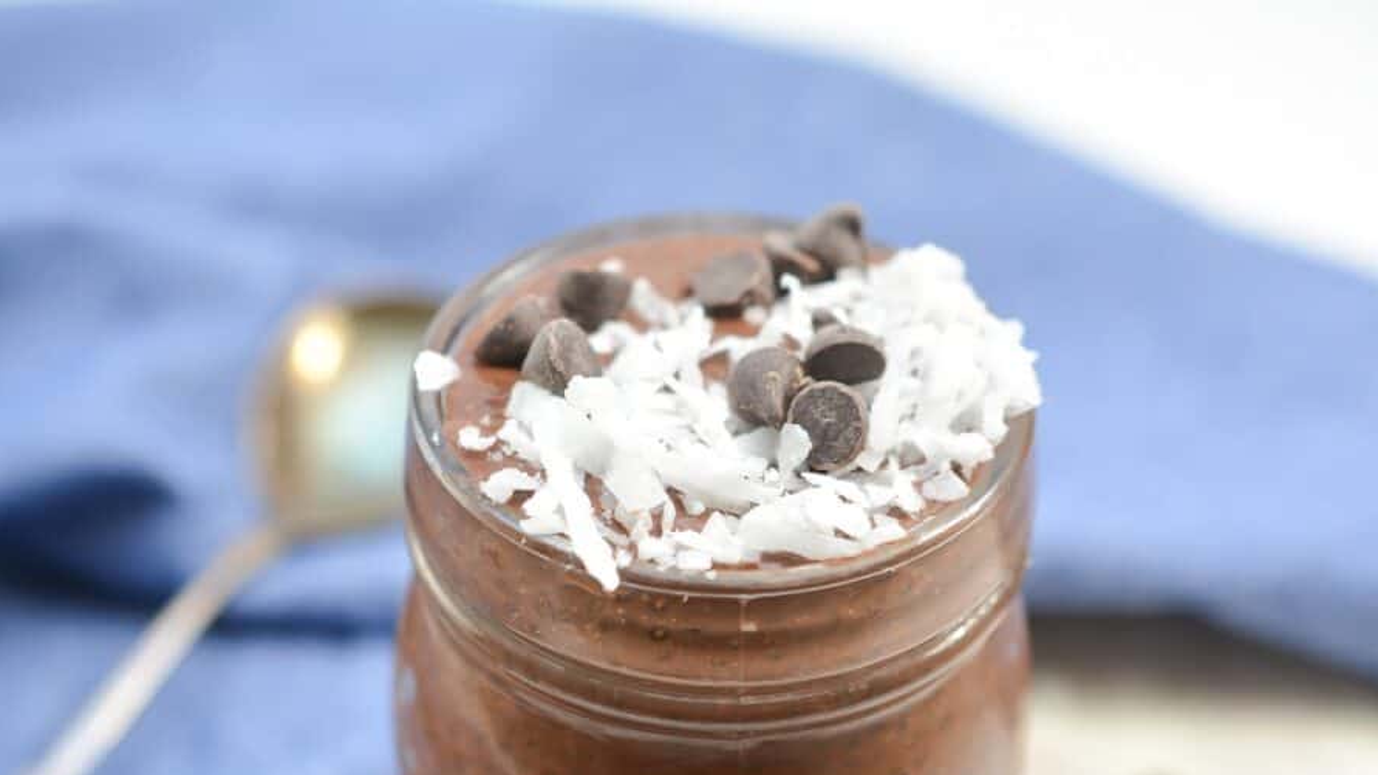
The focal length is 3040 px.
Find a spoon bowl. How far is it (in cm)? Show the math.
Location: (336, 410)
Endpoints: (303, 534), (367, 296)
Size in the image = √((367 − 303)² + (534 − 296)²) = 246 px
True size ≈ 3.9 cm
Distance = focal length × true size ÷ size in the image = 3040 × 3.9 ÷ 246 = 48.2 cm
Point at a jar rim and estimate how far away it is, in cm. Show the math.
Location: (651, 574)
Endpoints: (427, 331), (950, 536)
Size in the image = √((950 − 427)² + (536 − 331)²) = 562 px
True size ≈ 5.9 cm
Distance = focal length × true size ÷ size in the image = 3040 × 5.9 ÷ 562 = 31.9 cm
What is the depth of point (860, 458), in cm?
31.5
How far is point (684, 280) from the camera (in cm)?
35.1
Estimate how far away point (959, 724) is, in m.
0.332
